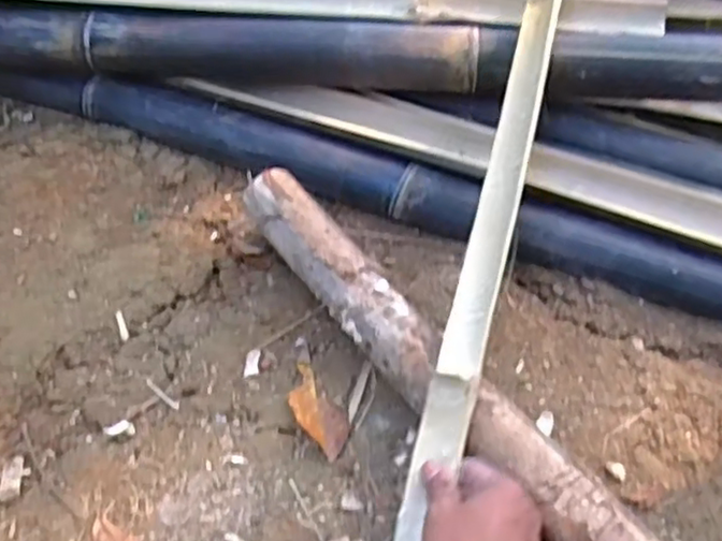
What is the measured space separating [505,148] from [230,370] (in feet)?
1.06

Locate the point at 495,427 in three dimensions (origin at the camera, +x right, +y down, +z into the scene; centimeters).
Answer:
(10.4, 12.1, 56.5)

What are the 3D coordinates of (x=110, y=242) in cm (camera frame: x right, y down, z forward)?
(-25.3, -2.9, 76.4)

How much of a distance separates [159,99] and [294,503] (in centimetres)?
48.8

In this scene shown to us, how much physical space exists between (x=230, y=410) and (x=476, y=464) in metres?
0.23

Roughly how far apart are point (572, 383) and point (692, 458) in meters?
0.12

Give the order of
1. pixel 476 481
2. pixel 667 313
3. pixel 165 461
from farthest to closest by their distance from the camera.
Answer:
pixel 667 313
pixel 165 461
pixel 476 481

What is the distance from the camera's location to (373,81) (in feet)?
2.67

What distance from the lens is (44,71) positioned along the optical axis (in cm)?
85.6

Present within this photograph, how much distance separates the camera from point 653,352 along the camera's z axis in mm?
696

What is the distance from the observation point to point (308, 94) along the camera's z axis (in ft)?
2.78

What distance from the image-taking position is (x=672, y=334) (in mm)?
709

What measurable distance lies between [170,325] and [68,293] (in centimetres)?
10.2

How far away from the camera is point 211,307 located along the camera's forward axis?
714 millimetres

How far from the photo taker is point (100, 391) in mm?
655

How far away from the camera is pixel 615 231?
0.74 m

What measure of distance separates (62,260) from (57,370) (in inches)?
4.99

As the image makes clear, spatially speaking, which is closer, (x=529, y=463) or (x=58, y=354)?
(x=529, y=463)

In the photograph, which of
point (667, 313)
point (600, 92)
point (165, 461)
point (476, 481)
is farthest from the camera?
point (600, 92)

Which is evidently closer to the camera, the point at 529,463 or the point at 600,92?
the point at 529,463

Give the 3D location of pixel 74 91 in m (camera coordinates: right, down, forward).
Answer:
(-0.326, -0.204, 0.866)

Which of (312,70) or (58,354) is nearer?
(58,354)

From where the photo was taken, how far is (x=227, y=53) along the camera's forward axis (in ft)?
2.69
